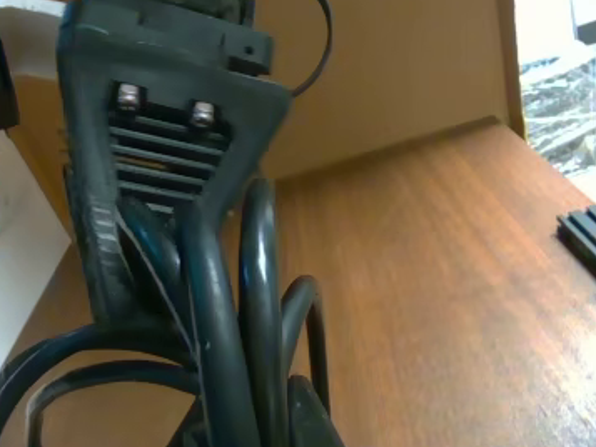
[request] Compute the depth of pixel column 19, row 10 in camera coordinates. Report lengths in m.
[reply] ~0.180 metres
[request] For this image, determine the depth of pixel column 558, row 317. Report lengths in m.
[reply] ~0.535 metres
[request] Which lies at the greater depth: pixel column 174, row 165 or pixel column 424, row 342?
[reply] pixel column 424, row 342
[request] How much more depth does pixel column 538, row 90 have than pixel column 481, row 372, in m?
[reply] ~1.515 metres
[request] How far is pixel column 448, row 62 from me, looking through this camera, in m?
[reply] ~0.883 metres
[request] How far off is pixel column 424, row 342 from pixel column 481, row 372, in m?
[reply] ~0.066 metres
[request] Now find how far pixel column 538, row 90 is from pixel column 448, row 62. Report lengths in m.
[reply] ~1.325 metres
